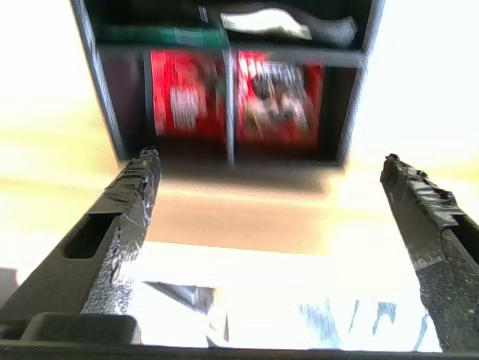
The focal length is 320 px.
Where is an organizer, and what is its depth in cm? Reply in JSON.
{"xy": [119, 104], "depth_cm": 21.9}
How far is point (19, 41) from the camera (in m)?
0.238
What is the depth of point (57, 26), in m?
0.232
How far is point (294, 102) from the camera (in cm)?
24.0
